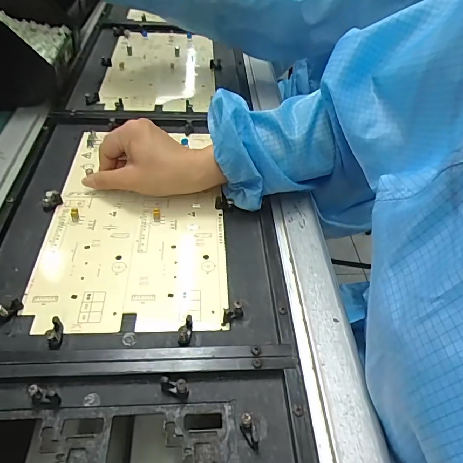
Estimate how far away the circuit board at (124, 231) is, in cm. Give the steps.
Endpoints: (22, 297), (228, 296)
Real span: about 21.5 cm
Span in the image = sqrt((228 - 22)^2 + (297 - 296)^2) = 206 px
Focal length: about 390 px
Distance = focal length * real span / span in the image = 390 * 21.5 / 206 = 40.7 cm
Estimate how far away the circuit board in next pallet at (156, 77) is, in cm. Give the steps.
Endpoints: (100, 86), (215, 85)
Real span: about 18.4 cm
Span in the image = sqrt((215 - 100)^2 + (86 - 85)^2) = 115 px
Distance = focal length * real span / span in the image = 390 * 18.4 / 115 = 62.4 cm
